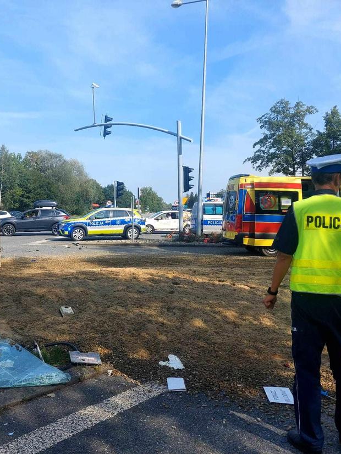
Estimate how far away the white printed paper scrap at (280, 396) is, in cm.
356.1
